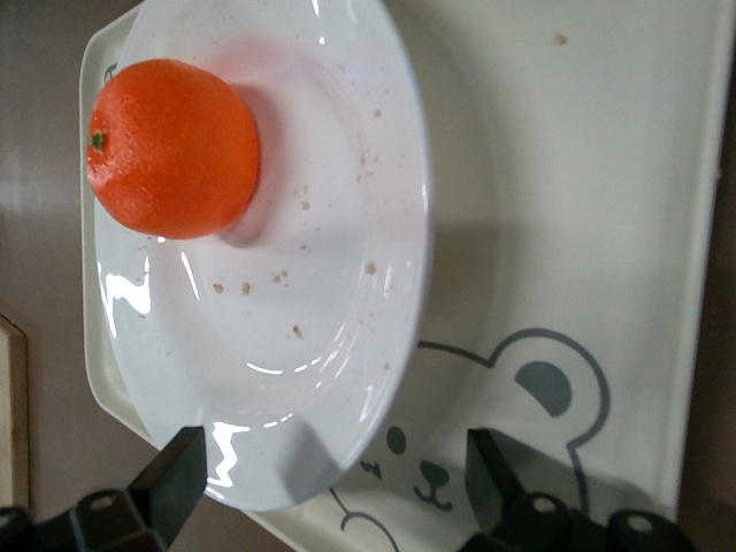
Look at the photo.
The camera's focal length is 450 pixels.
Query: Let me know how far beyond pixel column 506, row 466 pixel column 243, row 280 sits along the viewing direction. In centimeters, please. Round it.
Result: 8
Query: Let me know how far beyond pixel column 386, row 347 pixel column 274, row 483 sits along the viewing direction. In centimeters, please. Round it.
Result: 3
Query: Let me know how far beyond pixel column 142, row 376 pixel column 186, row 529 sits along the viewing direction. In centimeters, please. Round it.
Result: 4
